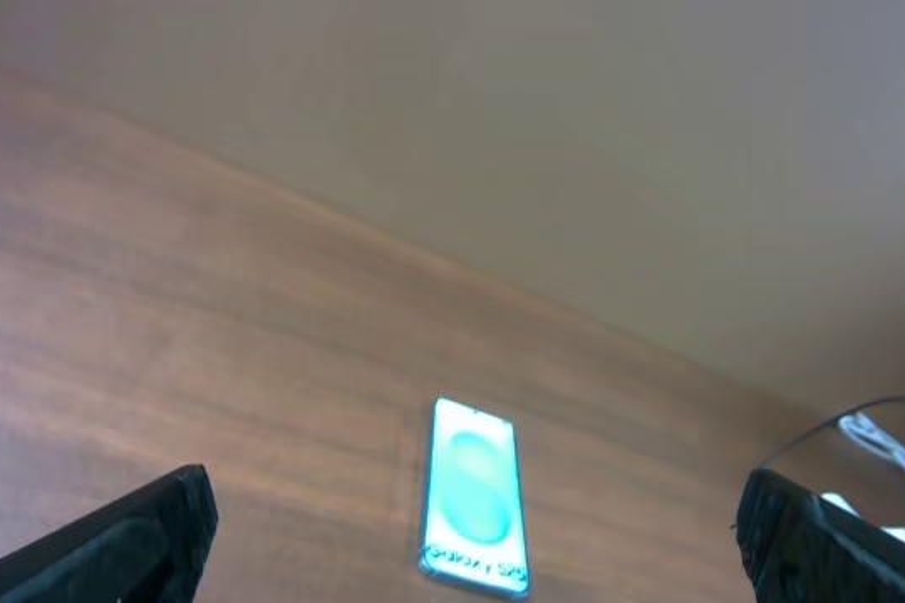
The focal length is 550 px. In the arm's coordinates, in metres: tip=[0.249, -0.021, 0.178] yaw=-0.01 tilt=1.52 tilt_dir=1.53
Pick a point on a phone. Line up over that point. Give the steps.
Phone: at (475, 551)
Spot straight below the gripper: below the image
Error right in the image ≈ 0.093 m
Error up in the image ≈ 0.140 m
Image right, in the arm's axes = (cos(yaw), sin(yaw)) = (cos(-0.01), sin(-0.01)) = (1.000, -0.010)
Image up, in the arm's axes = (-sin(yaw), cos(yaw)) = (0.010, 1.000)
Move = error right × image right + error up × image up = 0.093 × (1.000, -0.010) + 0.140 × (0.010, 1.000) = (0.094, 0.139) m
Goal = tip + move = (0.249, -0.021) + (0.094, 0.139) = (0.343, 0.118) m
Distance to move = √(0.094² + 0.139²) = 0.168 m
Lined up before moving (within 0.02 m)? 0.168 ≥ 0.02, so no
